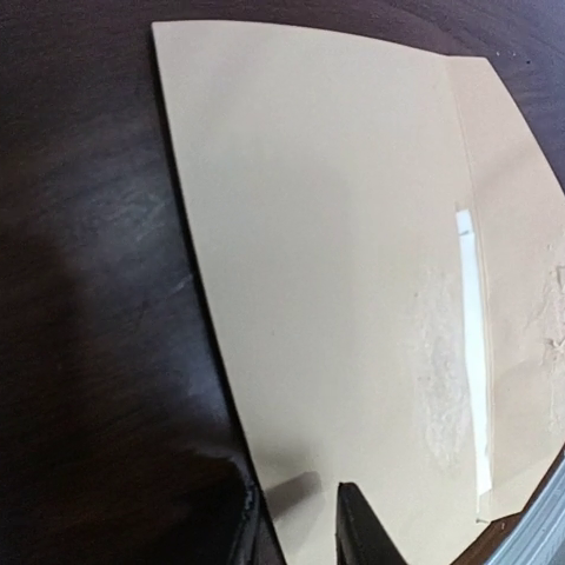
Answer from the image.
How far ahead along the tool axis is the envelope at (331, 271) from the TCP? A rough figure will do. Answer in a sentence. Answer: Along the tool axis, the envelope at (331, 271) sits beyond the tool tip by 3cm.
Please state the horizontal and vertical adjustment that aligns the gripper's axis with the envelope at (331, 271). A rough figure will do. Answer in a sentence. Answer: The in-plane displacement from the gripper axis to the envelope at (331, 271) amounts to 1cm right and 5cm up.
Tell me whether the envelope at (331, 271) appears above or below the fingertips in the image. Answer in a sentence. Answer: In the image, the envelope at (331, 271) is above the fingertips.
